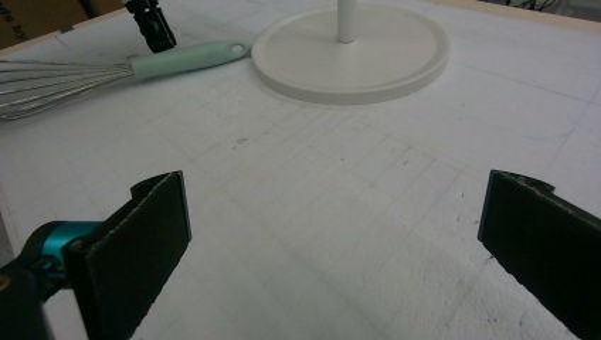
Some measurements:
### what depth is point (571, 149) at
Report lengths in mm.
I'd say 212 mm.

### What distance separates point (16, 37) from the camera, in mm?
The depth is 1471 mm.

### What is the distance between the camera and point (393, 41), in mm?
About 321 mm from the camera.

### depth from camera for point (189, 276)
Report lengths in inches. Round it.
Estimated at 7 in.

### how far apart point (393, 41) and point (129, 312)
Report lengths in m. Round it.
My estimate is 0.33 m.

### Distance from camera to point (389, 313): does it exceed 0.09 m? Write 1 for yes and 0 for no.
1

